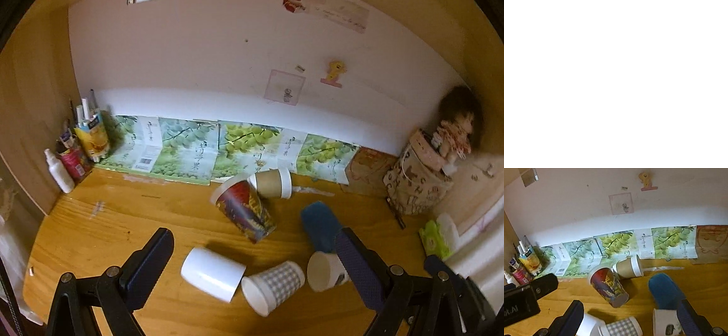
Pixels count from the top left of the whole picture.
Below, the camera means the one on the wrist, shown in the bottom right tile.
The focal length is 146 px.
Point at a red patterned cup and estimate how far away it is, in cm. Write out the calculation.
Position in the image: (608, 286)
Opposite edges: (595, 270), (625, 303)
Size in the image = √((625 - 595)² + (303 - 270)²) = 45 px
Real size ≈ 12.2 cm
Depth = focal length · real size / size in the image = 146 · 12.2 / 45 = 39.6 cm
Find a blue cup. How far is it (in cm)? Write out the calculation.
Position in the image: (665, 291)
Opposite edges: (654, 301), (675, 283)
Size in the image = √((675 - 654)² + (301 - 283)²) = 28 px
Real size ≈ 6.7 cm
Depth = focal length · real size / size in the image = 146 · 6.7 / 28 = 34.9 cm
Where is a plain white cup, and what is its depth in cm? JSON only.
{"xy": [589, 327], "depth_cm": 29.7}
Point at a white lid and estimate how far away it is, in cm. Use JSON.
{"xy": [636, 266], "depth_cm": 41.4}
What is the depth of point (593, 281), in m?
0.398
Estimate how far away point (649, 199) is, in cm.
40.6
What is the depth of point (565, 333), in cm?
7.5
